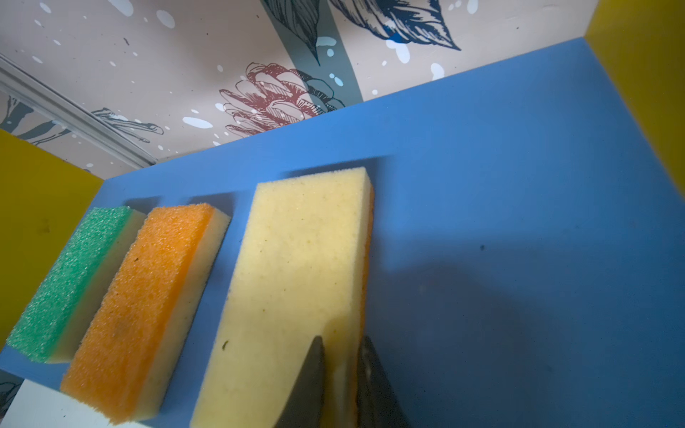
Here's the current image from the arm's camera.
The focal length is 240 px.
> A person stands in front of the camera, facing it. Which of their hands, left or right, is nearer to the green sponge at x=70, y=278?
right
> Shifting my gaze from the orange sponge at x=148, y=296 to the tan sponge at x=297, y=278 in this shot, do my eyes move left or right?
right
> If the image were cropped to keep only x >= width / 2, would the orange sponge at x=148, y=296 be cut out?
yes
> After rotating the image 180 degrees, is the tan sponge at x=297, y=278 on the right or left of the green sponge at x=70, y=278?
left
